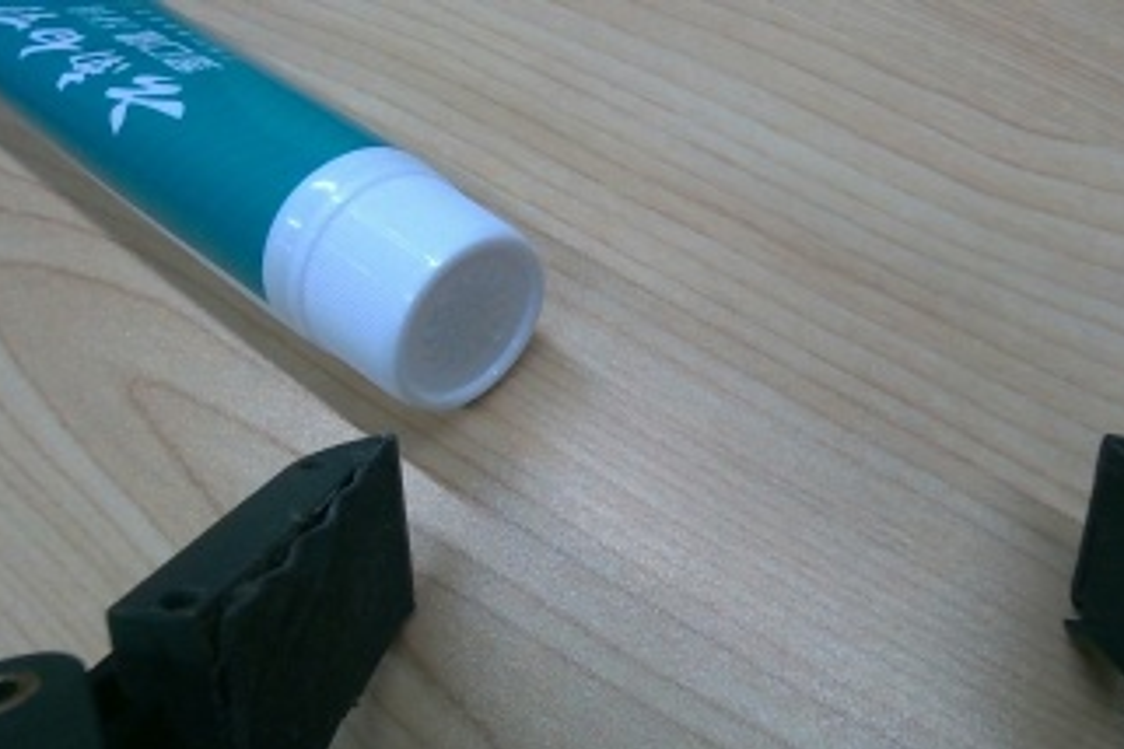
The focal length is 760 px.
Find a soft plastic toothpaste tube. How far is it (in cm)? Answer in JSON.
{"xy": [372, 257], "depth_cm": 9.1}
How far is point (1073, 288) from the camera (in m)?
0.12
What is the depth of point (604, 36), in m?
0.15
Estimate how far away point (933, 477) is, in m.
0.11
